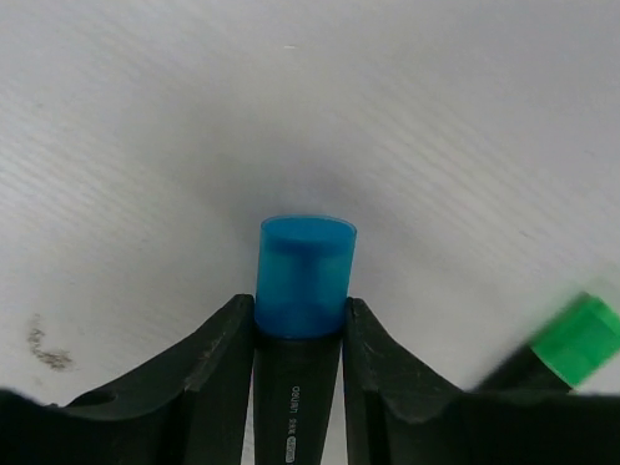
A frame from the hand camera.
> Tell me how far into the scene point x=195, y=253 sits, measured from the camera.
Roughly 15.7 centimetres
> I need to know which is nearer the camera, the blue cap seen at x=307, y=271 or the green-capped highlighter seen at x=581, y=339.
The blue cap
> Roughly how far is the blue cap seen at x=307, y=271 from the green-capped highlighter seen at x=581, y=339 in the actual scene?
Roughly 12.1 centimetres
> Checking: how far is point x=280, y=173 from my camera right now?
Roughly 15.1 centimetres
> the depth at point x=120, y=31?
Roughly 12.9 centimetres
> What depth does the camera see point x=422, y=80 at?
Roughly 14.6 centimetres
